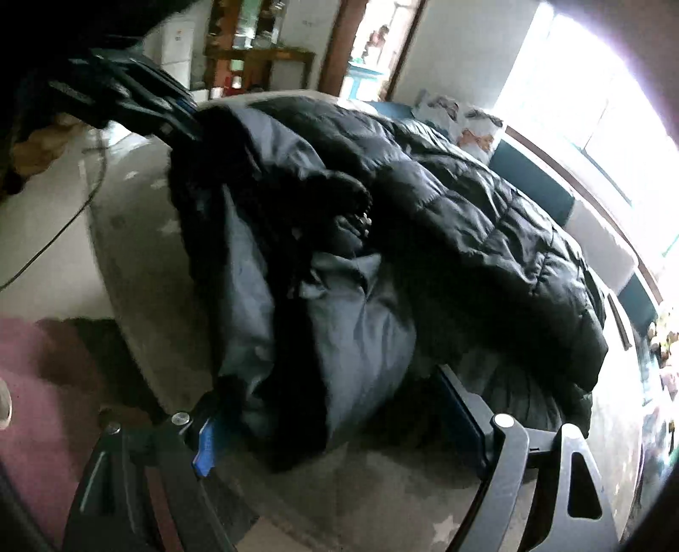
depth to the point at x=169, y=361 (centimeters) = 10.6
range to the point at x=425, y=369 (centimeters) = 12.1
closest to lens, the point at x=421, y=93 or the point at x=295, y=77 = point at x=421, y=93
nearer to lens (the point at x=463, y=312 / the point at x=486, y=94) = point at x=463, y=312
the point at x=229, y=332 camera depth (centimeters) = 8.4
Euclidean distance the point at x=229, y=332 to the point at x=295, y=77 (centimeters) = 296.1
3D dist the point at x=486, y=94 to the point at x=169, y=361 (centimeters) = 202.0
